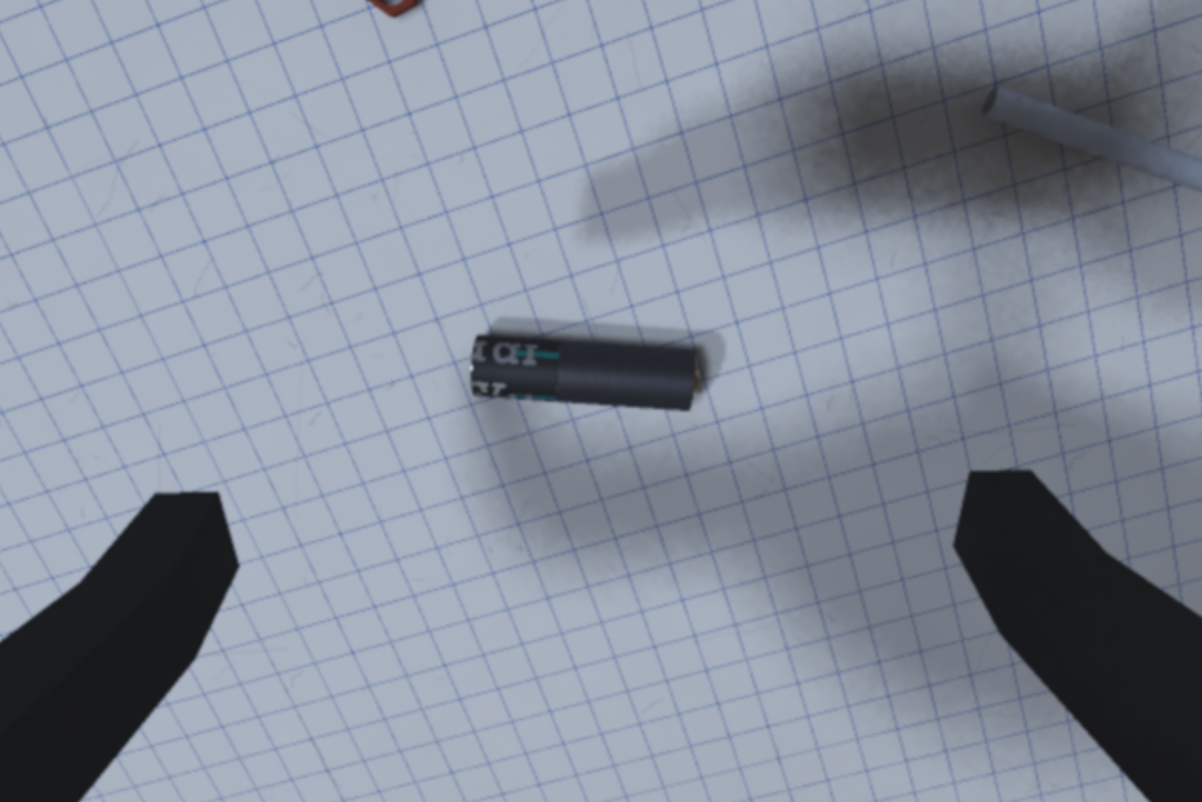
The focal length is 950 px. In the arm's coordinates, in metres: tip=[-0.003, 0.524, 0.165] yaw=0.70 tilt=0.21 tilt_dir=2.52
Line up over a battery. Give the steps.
Battery: at (583, 372)
Where the gripper would land: (613, 366)
Error right in the image ≈ -0.006 m
Error up in the image ≈ -0.001 m
Image right, in the arm's axes = (cos(yaw), sin(yaw)) = (cos(0.70), sin(0.70)) = (0.765, 0.644)
Image up, in the arm's axes = (-sin(yaw), cos(yaw)) = (-0.644, 0.765)
Move = error right × image right + error up × image up = -0.006 × (0.765, 0.644) + (-0.001) × (-0.644, 0.765) = (-0.004, -0.005) m
New position = tip + move = (-0.003, 0.524) + (-0.004, -0.005) = (-0.007, 0.519) m
Length of the move = √((-0.004)² + (-0.005)²) = 0.006 m
Lined up before moving (within 0.02 m)? 0.006 < 0.02, so yes
